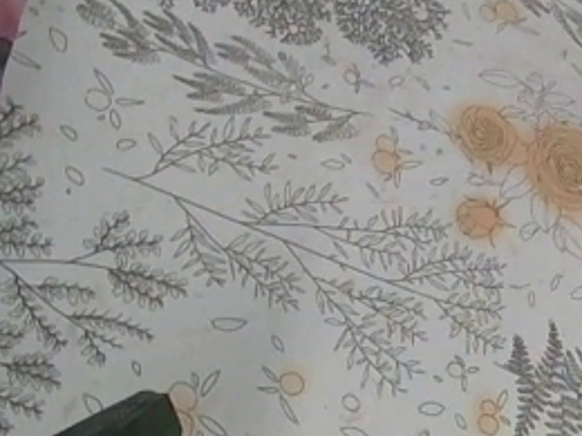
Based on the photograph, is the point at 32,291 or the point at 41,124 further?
the point at 41,124

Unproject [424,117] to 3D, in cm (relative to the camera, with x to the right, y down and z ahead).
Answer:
(5.5, -4.1, 35.6)

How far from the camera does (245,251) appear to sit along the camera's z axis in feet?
1.019

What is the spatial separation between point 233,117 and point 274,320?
7.6 cm

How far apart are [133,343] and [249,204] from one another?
0.065 m

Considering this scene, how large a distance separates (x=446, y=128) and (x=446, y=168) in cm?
1.8

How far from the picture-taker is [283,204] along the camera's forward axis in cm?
32.2

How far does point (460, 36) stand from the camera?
1.241 ft

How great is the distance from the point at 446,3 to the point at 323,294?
0.149 meters

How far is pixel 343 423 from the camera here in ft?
0.980

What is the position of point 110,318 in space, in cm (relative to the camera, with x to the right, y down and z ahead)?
(-5.6, 3.2, 28.8)

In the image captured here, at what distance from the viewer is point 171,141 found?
1.041 feet

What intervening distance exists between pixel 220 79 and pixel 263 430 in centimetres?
12.8

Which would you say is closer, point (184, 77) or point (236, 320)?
point (236, 320)

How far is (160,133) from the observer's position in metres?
0.317

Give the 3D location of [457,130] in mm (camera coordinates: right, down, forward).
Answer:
(69, -36, 360)

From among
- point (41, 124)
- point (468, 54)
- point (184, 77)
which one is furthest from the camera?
point (468, 54)

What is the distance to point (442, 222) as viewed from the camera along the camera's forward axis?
1.120ft

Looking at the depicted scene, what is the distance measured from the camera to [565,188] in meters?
0.368

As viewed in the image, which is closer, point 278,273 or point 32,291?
point 32,291

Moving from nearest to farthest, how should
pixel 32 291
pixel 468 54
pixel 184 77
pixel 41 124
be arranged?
pixel 32 291 → pixel 41 124 → pixel 184 77 → pixel 468 54

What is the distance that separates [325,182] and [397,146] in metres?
0.036

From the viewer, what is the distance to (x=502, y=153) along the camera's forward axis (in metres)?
0.364
